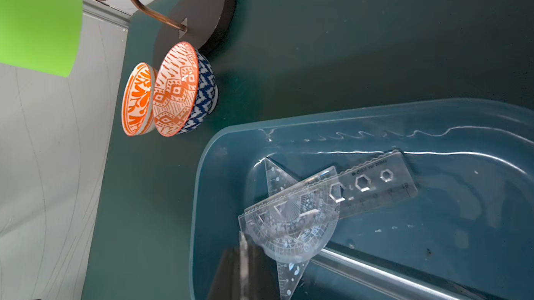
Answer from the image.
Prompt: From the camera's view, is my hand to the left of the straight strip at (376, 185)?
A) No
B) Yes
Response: B

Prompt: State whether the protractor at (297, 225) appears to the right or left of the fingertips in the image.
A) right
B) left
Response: A

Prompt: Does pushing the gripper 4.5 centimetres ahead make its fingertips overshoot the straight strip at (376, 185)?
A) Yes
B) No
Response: B

